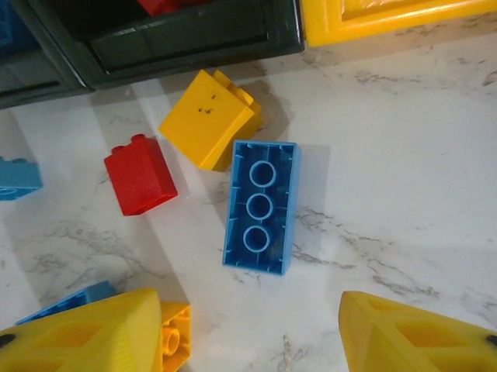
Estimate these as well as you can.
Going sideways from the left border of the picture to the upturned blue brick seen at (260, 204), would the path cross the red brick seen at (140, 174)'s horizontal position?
yes
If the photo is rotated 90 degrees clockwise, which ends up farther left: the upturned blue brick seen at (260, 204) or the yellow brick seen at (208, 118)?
the upturned blue brick
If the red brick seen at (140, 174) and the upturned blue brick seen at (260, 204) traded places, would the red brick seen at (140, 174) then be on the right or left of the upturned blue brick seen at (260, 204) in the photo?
right
